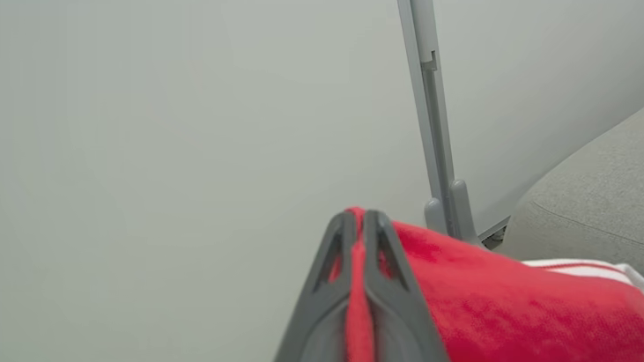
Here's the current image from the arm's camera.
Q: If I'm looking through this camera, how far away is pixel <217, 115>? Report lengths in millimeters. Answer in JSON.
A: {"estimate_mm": 568}
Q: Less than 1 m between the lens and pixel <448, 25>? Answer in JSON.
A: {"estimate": true}
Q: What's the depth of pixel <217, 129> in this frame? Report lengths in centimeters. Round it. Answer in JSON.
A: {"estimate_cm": 57}
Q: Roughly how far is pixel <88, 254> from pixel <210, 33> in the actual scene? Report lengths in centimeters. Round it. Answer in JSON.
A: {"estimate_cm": 30}
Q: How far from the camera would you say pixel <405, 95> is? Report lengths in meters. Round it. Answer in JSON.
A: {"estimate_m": 0.72}
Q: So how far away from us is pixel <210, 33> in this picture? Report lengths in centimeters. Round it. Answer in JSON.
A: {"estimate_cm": 54}
